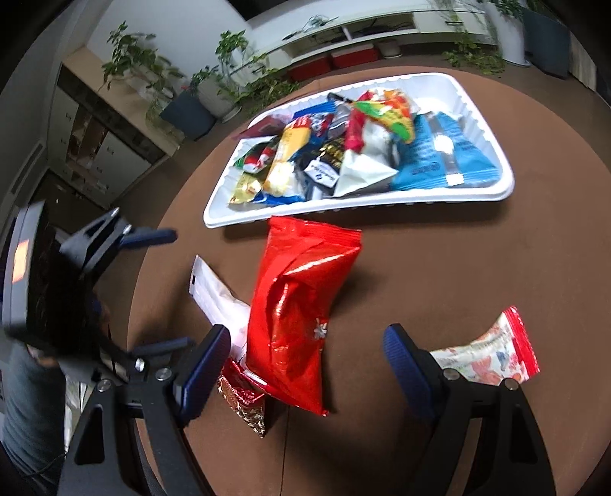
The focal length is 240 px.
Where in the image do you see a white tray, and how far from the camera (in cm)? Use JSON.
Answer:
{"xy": [476, 126], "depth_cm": 15.0}

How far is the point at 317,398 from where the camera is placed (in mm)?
135

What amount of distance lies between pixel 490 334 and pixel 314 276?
0.114m

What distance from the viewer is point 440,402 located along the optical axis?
0.058 meters

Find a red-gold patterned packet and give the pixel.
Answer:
[244,401]

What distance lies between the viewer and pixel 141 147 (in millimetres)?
2267

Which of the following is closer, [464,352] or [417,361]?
[417,361]

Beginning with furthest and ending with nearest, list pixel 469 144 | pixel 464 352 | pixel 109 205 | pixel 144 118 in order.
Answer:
pixel 109 205, pixel 144 118, pixel 469 144, pixel 464 352

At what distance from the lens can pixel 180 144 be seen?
2.374m

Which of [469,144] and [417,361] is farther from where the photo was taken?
[469,144]

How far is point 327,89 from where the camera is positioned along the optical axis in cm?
30.7

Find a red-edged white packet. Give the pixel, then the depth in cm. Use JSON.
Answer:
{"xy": [492, 355], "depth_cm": 9.0}

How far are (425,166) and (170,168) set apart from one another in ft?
9.218

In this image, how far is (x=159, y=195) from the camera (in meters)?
1.967

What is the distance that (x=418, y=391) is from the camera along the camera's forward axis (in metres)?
0.068

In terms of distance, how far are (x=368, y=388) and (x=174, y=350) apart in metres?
0.130

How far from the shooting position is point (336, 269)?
0.139m

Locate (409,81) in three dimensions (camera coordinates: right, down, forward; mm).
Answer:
(124, -220, 193)

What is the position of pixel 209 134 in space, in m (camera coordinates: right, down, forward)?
(-0.999, -1.335, 1.973)

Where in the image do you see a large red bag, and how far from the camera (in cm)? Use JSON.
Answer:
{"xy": [298, 305], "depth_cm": 14.5}

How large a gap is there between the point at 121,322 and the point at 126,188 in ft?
9.229
